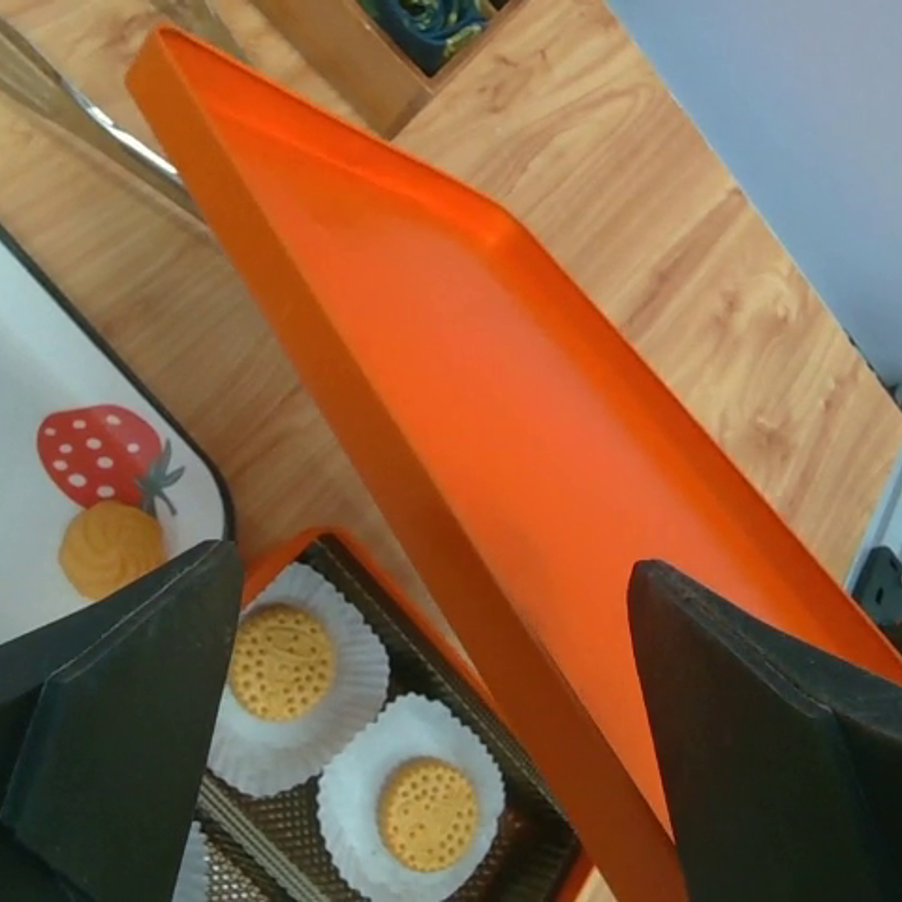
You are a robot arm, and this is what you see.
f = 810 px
**Question:** relative to the tray at 267,854, is the orange lid at 545,470 left or right in the picture?
**Answer:** Right

**Question:** The tray at 267,854 doesn't move. Which direction in the frame, up or down, does the orange lid at 545,470 have to travel to reach it?
**Answer:** Down

